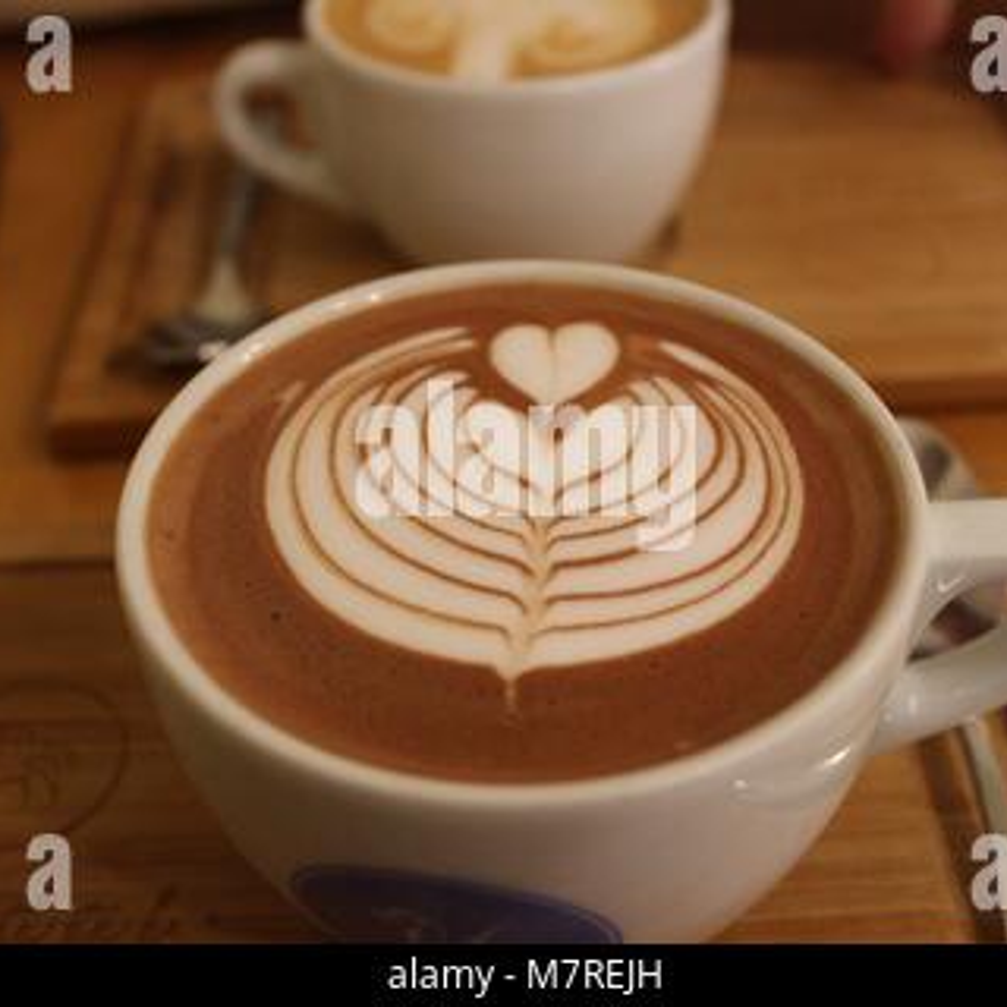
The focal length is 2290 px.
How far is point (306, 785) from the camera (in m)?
0.268
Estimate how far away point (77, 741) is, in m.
0.335
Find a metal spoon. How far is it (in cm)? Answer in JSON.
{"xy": [977, 728], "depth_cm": 32.9}
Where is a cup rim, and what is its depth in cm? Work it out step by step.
Pixel: (520, 794)
Edge pixels: (118, 555), (923, 549)
Size in the image = √((923 − 118)² + (555 − 549)²) = 805 px
Real size ≈ 9.8 cm
Distance from the camera = focal length × real size ÷ size in the image = 2290 × 9.8 ÷ 805 = 27.9 cm
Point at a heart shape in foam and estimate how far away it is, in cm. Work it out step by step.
Pixel: (555, 360)
Edge pixels: (492, 363), (618, 357)
Size in the image = √((618 − 492)² + (363 − 357)²) = 126 px
Real size ≈ 1.8 cm
Distance from the camera = focal length × real size ÷ size in the image = 2290 × 1.8 ÷ 126 = 32.7 cm
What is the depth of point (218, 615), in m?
0.289
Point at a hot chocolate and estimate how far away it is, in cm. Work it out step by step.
Pixel: (520, 530)
Edge pixels: (149, 542), (892, 523)
Size in the image = √((892 − 149)² + (542 − 523)²) = 743 px
Real size ≈ 9.6 cm
Distance from the camera = focal length × real size ÷ size in the image = 2290 × 9.6 ÷ 743 = 29.6 cm
